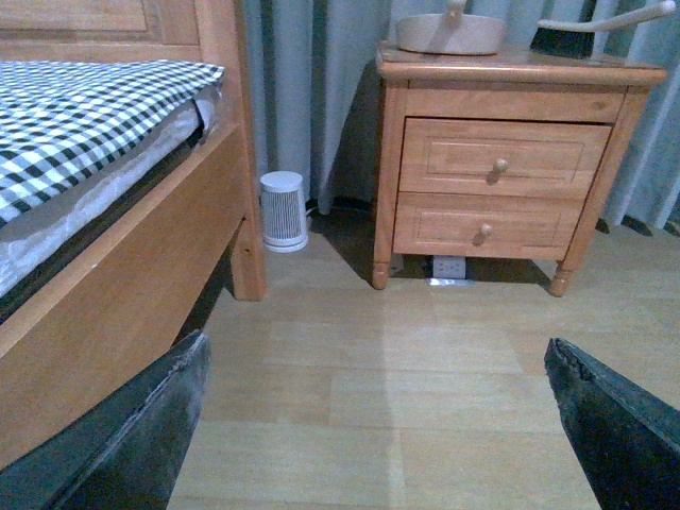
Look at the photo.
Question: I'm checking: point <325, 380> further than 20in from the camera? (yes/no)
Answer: yes

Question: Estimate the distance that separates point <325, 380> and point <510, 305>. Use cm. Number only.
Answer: 46.9

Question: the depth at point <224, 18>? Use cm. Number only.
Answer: 64.3

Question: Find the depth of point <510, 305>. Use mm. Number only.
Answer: 959

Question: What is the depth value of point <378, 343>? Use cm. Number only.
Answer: 85.3

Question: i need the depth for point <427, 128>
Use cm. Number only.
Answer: 82.4

